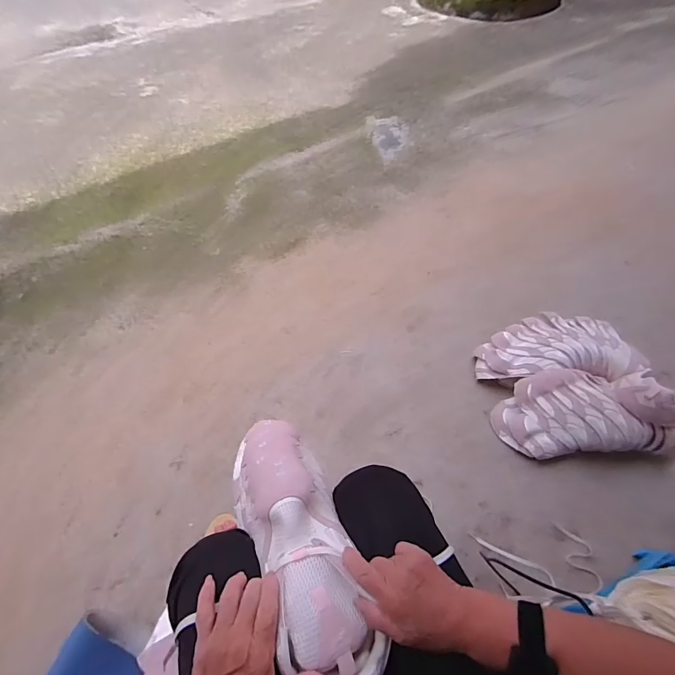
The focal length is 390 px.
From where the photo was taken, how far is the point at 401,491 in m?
0.52

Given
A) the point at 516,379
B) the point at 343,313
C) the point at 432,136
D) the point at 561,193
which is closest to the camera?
the point at 516,379

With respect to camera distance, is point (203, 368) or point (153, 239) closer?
point (203, 368)

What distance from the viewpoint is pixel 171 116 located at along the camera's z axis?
93.52 inches

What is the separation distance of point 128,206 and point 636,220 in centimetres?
188.3

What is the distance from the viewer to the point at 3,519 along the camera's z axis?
86.6 cm

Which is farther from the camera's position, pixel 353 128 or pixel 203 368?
pixel 353 128

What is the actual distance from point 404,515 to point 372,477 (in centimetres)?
6.2

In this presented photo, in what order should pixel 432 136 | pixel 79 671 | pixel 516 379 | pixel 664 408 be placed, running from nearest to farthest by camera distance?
pixel 79 671
pixel 664 408
pixel 516 379
pixel 432 136

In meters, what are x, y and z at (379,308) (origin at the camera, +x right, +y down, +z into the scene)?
(0.135, -0.092, 1.270)

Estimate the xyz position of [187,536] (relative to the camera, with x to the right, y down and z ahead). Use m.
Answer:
(-0.336, 0.445, 0.848)

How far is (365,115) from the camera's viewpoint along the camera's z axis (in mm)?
2280

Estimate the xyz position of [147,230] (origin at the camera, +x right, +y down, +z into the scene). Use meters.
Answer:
(-0.760, -0.422, 1.592)

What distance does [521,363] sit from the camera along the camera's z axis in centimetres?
104.0

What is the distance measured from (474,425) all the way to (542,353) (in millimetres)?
263

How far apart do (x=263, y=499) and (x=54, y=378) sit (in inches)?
39.23

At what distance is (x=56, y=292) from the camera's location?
1378 mm

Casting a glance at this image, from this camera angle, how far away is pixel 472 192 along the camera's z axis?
1652 mm

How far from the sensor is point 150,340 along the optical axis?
3.967 feet

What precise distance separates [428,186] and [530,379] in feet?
3.55

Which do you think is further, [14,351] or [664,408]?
[14,351]

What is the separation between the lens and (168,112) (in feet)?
7.90

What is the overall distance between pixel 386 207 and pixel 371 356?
2.686ft
